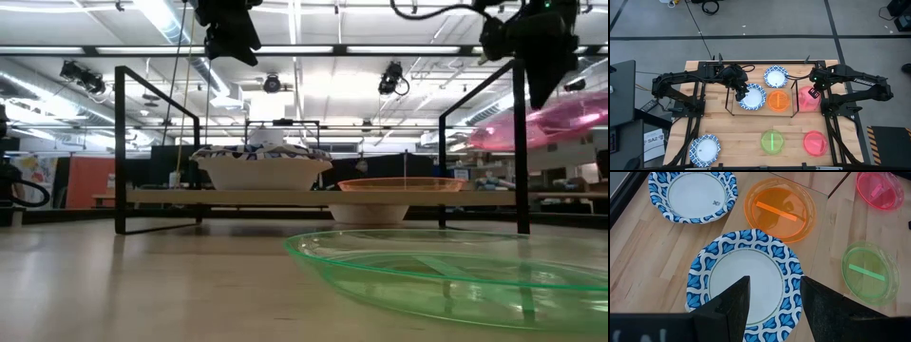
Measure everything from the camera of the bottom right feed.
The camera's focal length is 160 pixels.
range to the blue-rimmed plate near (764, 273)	28.6 centimeters.
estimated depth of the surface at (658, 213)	35.4 centimeters.
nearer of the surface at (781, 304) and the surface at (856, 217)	The surface at (781, 304).
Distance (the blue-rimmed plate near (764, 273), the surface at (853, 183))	41.3 centimeters.
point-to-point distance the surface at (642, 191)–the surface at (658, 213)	6.8 centimeters.
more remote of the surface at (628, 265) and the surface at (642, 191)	The surface at (642, 191).
